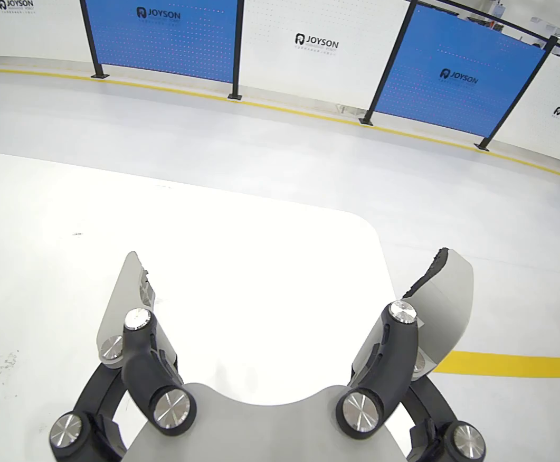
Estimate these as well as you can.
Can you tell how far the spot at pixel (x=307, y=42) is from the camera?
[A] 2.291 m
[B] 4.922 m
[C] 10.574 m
[A]

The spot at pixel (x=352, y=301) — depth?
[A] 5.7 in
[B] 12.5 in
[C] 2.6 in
[B]

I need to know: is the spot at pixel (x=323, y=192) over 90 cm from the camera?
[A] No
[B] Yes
[B]

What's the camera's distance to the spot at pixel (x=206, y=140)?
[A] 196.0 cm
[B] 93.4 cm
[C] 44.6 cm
[A]

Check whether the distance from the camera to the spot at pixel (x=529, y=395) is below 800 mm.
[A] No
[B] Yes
[A]

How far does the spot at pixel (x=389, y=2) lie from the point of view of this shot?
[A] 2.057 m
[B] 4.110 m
[A]

